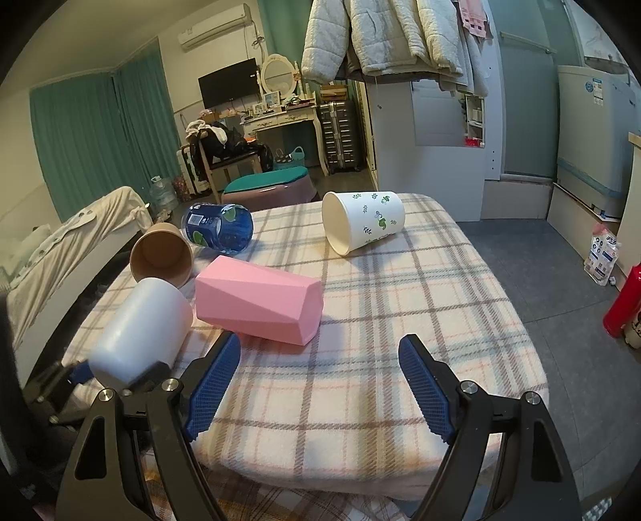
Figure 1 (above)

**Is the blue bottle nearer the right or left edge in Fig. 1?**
left

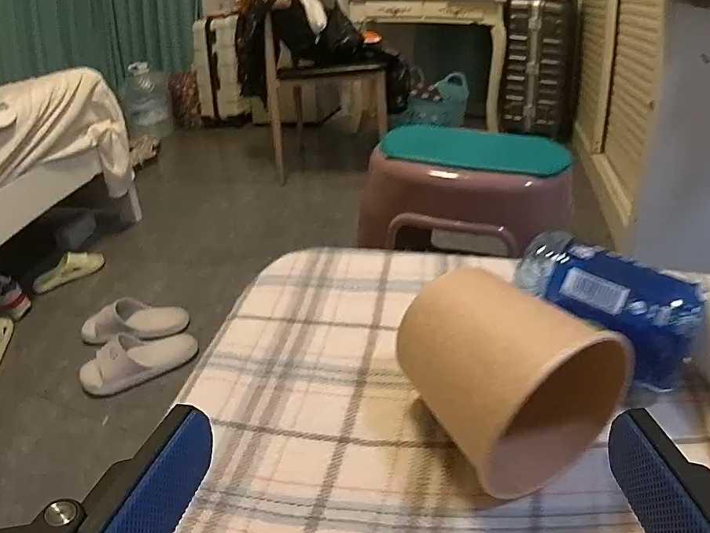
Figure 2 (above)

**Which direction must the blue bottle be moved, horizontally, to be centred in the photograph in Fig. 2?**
left

